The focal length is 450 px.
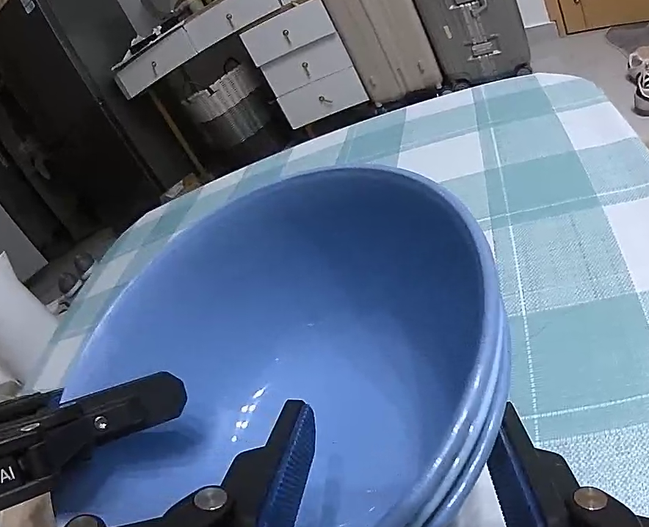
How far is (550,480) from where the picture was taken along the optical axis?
0.07 m

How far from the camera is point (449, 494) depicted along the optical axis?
0.288 feet

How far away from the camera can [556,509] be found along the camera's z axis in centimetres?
6.5

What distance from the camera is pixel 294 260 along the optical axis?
0.708 feet

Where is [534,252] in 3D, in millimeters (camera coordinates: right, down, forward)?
(135, -8, 269)

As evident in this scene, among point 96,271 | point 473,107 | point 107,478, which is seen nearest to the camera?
point 107,478

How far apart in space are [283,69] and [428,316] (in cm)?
193.4

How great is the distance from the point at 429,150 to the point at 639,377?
1.035ft

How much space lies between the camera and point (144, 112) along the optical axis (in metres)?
2.25

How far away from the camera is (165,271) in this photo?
216 mm

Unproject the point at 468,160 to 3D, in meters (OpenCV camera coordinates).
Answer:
(0.129, -0.096, 0.389)

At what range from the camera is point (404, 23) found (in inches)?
63.99

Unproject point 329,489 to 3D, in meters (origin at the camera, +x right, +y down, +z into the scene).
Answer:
(0.000, 0.082, 0.150)

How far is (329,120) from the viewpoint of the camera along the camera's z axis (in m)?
2.04

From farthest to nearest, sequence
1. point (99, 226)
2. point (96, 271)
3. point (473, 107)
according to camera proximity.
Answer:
point (99, 226), point (96, 271), point (473, 107)

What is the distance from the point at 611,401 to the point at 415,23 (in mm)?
1790

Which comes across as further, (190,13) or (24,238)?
(24,238)

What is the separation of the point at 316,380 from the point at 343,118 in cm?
195.1

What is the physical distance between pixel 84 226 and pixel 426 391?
3.09 m

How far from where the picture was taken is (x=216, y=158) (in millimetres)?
2342

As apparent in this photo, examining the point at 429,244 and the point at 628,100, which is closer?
the point at 429,244

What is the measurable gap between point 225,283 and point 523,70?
1.86 metres

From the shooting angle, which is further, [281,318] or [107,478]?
[281,318]
